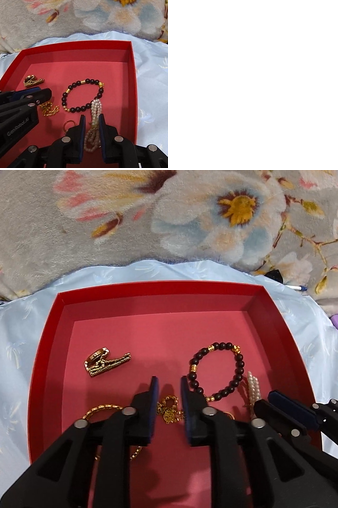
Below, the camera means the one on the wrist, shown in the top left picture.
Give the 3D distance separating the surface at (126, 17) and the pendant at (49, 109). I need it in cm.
26.3 centimetres.
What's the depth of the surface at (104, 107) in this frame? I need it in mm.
154 millimetres.
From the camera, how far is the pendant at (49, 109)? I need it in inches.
6.7 inches.
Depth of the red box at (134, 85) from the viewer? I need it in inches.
4.6 inches.
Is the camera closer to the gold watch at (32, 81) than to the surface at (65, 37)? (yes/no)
Yes.
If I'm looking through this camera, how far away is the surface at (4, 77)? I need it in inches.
7.4 inches.
